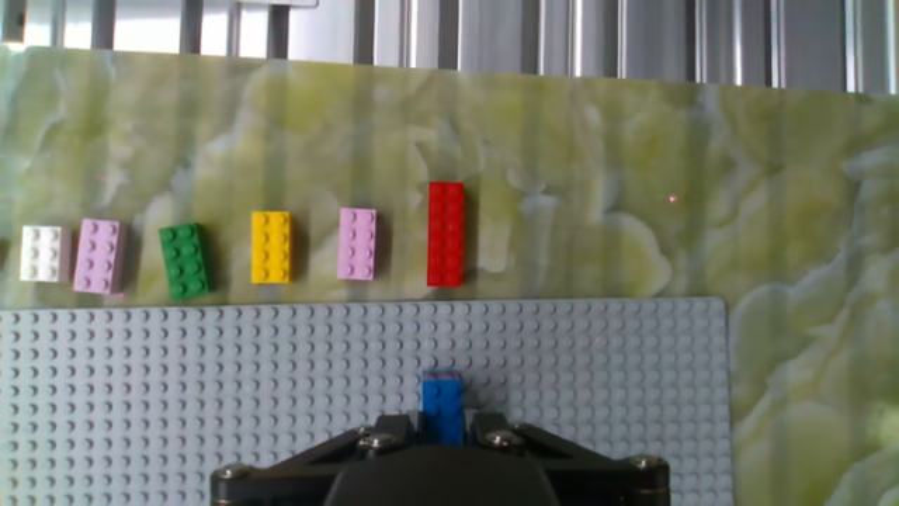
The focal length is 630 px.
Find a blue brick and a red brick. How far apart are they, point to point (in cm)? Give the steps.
Blue brick: pixel (443, 398), depth: about 25.7 cm
Red brick: pixel (445, 231), depth: about 28.2 cm
Difference in the image plane: about 6.8 cm
Depth difference = 28.2 - 25.7 = 2.5 cm
Total distance = sqrt(difference in the image plane^2 + depth difference^2) = sqrt(6.8^2 + 2.5^2) = 7.2 cm
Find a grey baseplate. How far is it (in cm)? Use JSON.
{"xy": [211, 394], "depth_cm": 28.0}
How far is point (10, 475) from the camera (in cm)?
27.2
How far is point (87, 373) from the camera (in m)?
0.276
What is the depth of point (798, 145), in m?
0.305
